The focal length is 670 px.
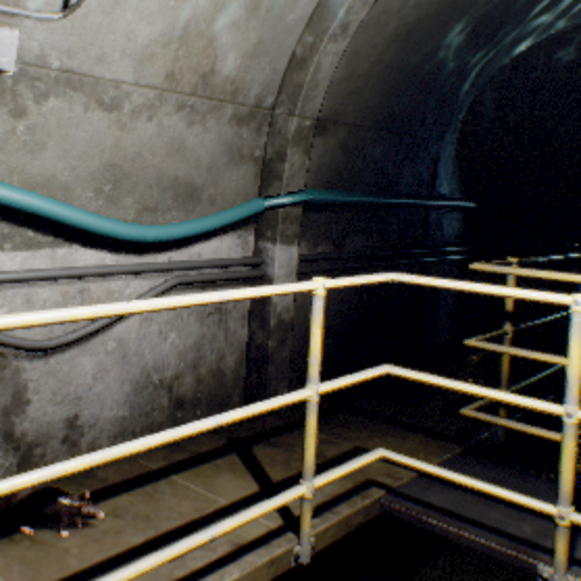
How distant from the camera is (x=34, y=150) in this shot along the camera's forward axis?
10.8 feet

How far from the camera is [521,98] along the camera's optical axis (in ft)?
31.1

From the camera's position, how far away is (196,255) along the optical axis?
4511 mm

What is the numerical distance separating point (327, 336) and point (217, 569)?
3.19 metres

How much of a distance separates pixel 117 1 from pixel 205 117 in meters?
1.08

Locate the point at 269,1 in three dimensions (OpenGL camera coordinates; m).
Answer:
(-0.15, 1.88, -4.18)

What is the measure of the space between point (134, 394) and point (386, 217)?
3286mm

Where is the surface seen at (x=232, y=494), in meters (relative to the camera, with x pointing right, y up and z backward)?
(-0.35, -1.09, -3.75)

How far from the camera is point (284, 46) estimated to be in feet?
15.0

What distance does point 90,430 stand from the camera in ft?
13.1

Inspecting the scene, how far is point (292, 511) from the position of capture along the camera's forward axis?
366 centimetres

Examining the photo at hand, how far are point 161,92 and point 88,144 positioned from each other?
61 centimetres

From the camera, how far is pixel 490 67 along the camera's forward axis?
696 cm

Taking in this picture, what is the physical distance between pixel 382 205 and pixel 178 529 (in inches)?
146

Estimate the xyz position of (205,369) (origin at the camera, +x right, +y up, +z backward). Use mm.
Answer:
(-641, -542, -4767)

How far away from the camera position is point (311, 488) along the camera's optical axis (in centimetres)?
332

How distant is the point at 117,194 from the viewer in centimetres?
384
